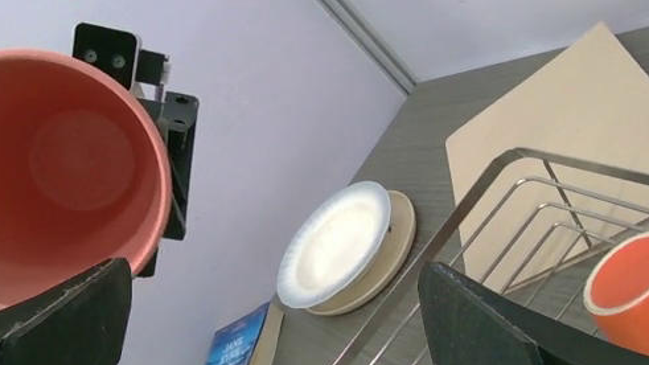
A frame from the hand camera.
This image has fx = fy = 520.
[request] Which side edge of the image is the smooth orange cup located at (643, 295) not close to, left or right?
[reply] Left.
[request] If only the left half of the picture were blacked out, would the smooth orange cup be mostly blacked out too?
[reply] No.
